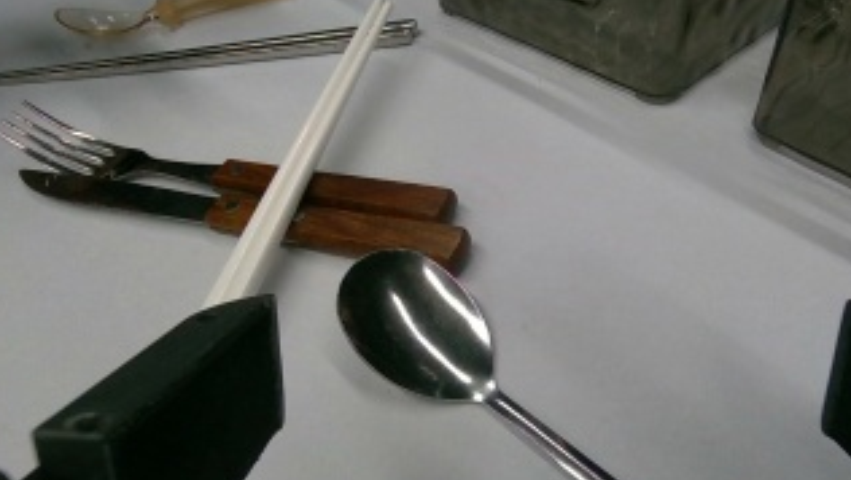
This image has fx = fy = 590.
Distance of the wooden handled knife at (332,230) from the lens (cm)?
19.3
